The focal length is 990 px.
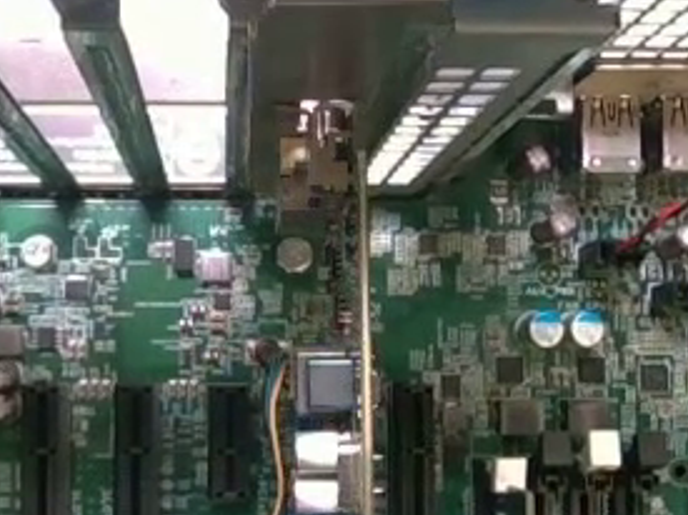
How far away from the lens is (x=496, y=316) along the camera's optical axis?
23.2 centimetres

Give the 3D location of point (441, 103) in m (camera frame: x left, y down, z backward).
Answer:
(-0.015, -0.023, -0.154)

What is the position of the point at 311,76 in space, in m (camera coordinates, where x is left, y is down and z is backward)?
(0.005, -0.026, -0.142)

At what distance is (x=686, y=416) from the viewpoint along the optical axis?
234 millimetres

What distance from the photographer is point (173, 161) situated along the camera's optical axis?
20.1 centimetres

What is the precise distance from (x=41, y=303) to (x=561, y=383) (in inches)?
4.76

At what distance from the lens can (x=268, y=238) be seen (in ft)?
0.75

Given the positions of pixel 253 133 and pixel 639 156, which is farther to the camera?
pixel 639 156

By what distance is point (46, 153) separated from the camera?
0.19 metres

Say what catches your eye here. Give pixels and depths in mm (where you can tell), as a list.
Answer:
- gpu (321, 423)
- motherboard (113, 271): 223 mm

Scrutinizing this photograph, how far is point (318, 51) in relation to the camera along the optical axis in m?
0.13

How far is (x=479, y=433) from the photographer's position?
8.97 inches

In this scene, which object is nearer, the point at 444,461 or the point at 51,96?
the point at 51,96

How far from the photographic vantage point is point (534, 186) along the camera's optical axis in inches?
9.30

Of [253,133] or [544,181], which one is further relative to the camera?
[544,181]

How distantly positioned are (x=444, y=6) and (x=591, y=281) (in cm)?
12.6

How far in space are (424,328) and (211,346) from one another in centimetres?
4.9

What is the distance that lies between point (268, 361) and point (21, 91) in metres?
0.10
